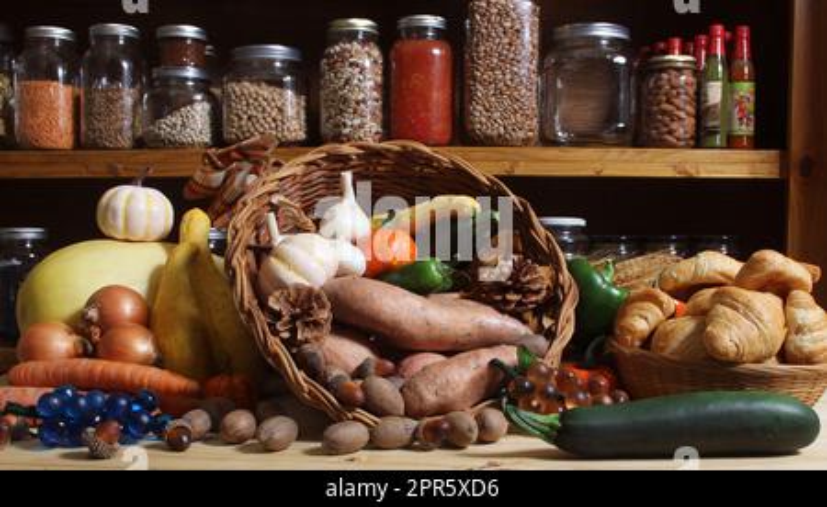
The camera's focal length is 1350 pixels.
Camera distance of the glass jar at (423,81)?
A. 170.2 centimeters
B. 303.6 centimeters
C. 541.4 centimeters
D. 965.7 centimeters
A

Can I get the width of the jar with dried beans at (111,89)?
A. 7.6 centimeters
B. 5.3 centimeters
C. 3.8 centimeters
A

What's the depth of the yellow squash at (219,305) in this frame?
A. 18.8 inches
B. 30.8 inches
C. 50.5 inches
C

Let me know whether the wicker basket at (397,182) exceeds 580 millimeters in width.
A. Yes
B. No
B

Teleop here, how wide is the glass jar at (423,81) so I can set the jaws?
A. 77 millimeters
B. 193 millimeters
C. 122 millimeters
A

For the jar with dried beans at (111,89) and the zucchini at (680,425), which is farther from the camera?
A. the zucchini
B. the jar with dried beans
B

